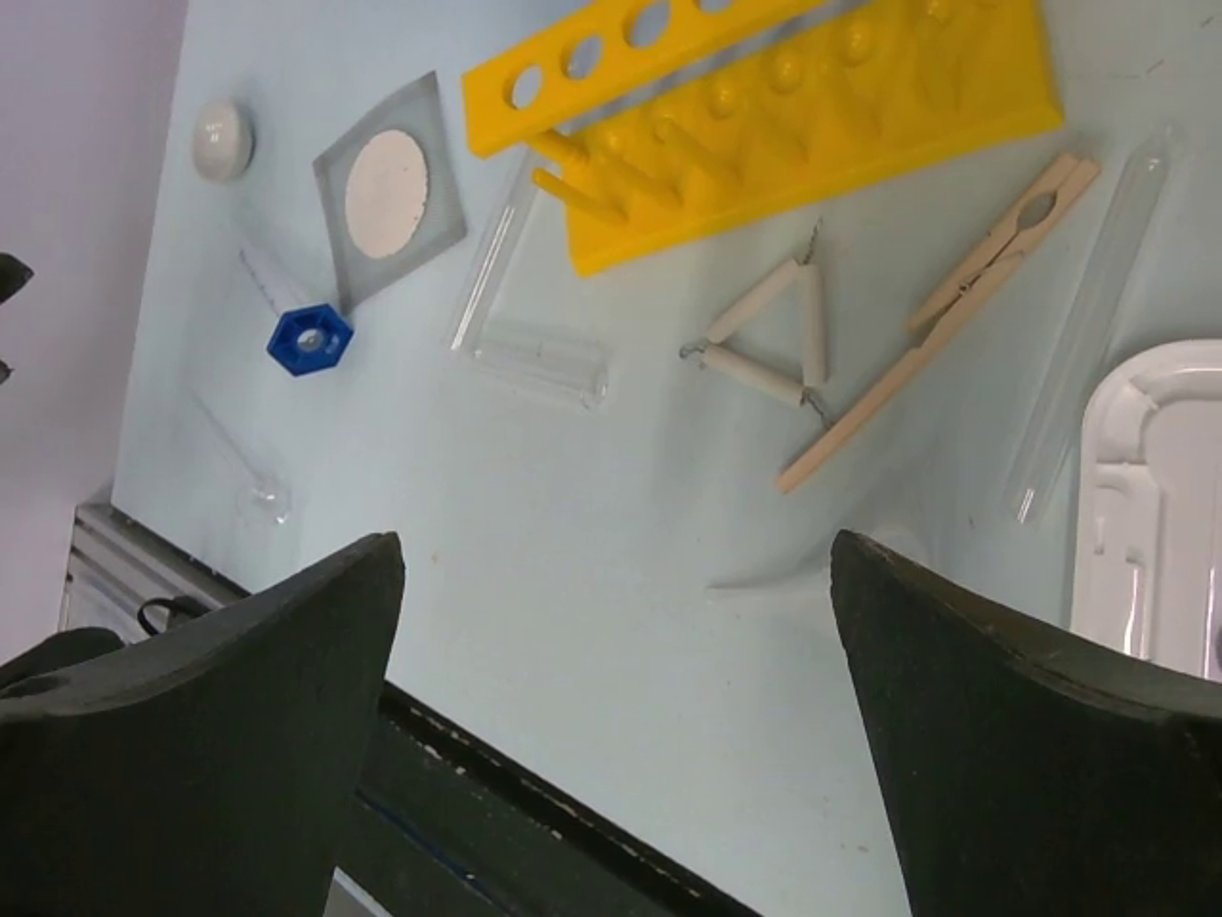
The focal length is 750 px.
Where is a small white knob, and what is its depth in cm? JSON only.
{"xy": [222, 138], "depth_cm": 58.3}
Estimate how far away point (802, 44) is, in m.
0.335
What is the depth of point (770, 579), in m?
0.355
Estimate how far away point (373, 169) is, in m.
0.510
